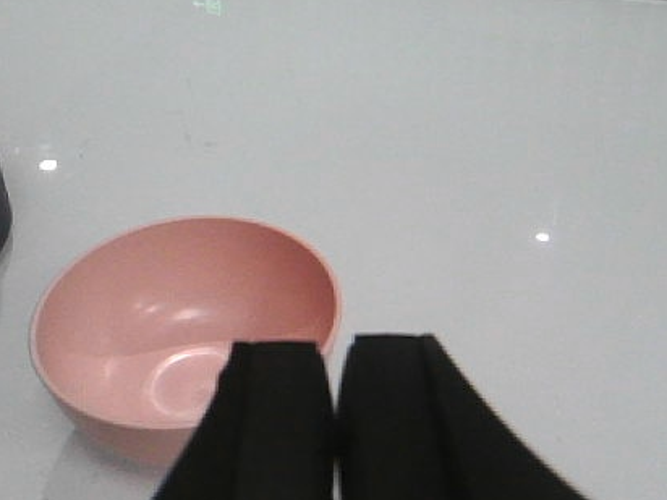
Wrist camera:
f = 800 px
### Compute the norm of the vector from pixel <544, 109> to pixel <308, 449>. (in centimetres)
About 56.8 centimeters

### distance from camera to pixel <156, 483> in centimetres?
About 35.1 centimeters

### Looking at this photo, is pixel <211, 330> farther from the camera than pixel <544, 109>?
Nope

